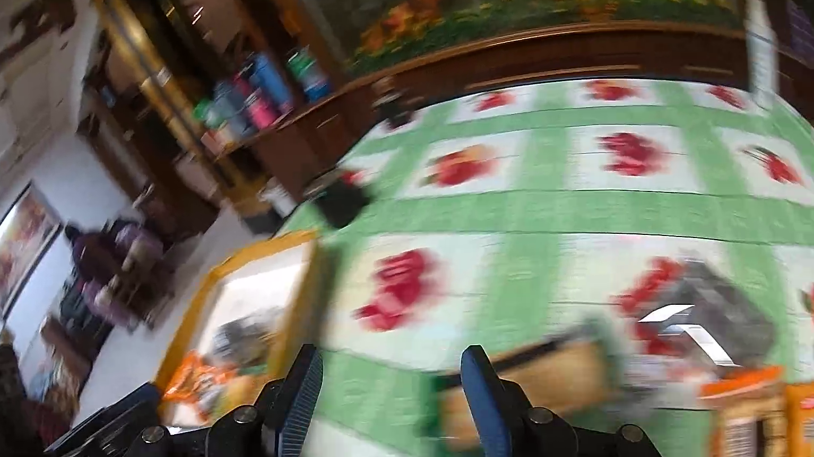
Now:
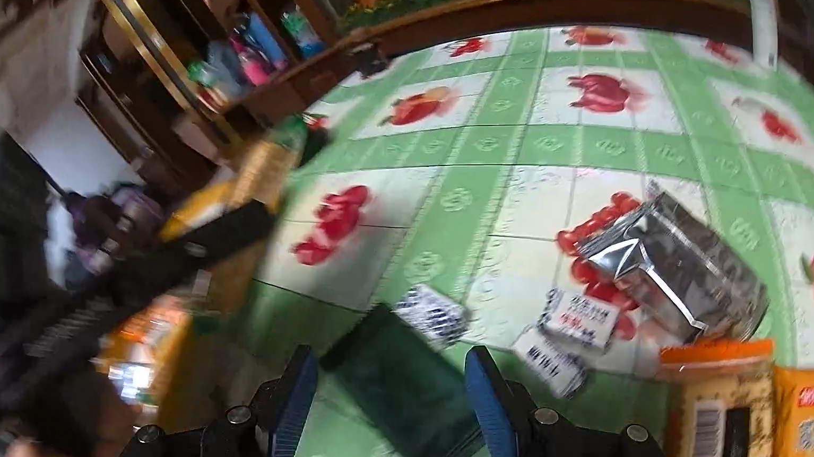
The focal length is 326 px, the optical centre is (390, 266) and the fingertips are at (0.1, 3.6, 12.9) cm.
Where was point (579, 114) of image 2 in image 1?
[614, 178]
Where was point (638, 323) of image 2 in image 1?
[683, 367]
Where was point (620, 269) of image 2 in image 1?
[665, 325]
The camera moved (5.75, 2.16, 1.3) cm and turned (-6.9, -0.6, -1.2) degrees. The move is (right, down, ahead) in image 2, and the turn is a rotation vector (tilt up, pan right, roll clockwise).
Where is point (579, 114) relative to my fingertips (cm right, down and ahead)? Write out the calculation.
In image 1: (614, 178)
Lens distortion: too large to triangulate
Estimated depth: about 22.0 cm
Right of the camera: about 16.0 cm
Down from the camera: about -12.8 cm
Offset = (right, down, depth) - fingertips = (16.0, -12.8, 22.0) - (0.1, 3.6, 12.9) = (15.9, -16.4, 9.1) cm
If I closed now, would that point be between the fingertips? no
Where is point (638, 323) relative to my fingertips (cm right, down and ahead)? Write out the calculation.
In image 1: (683, 367)
Lens distortion: too large to triangulate
Estimated depth: about 11.7 cm
Right of the camera: about 11.5 cm
Down from the camera: about 2.6 cm
Offset = (right, down, depth) - fingertips = (11.5, 2.6, 11.7) - (0.1, 3.6, 12.9) = (11.4, -1.0, -1.2) cm
If I closed now, would that point be between the fingertips? no
